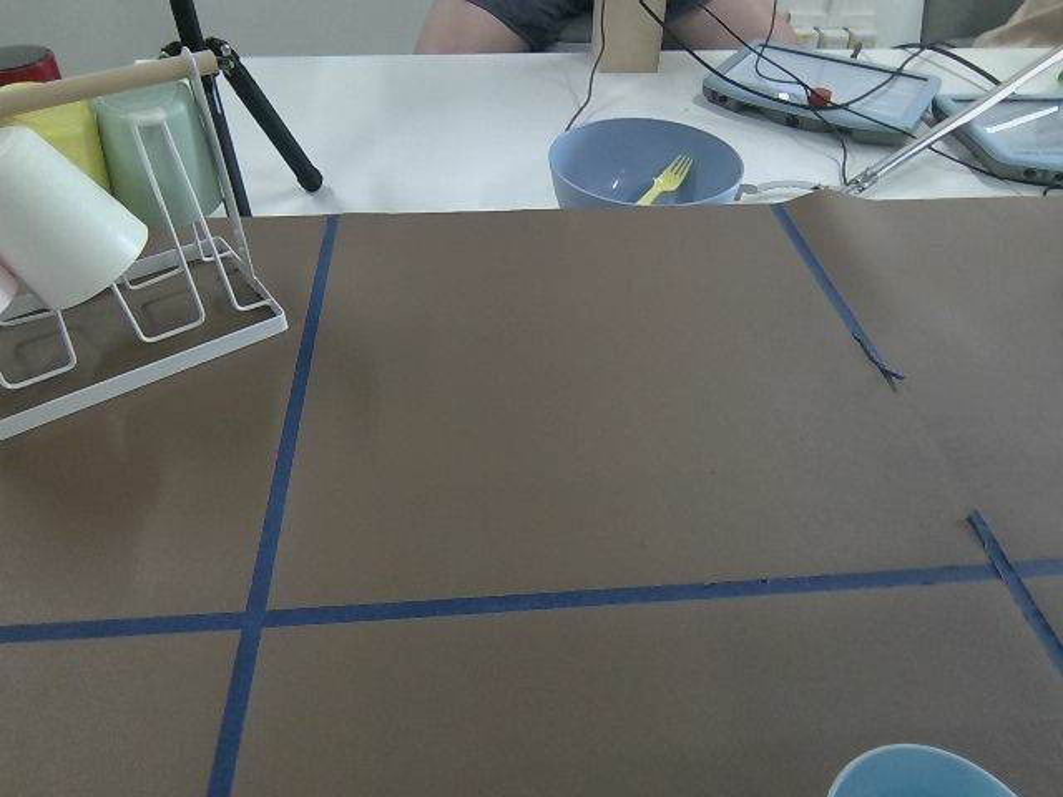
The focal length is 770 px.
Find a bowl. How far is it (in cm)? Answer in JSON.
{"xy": [607, 161], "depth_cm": 83.8}
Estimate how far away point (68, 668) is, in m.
0.368
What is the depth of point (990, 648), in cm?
38.7
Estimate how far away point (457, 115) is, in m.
1.070
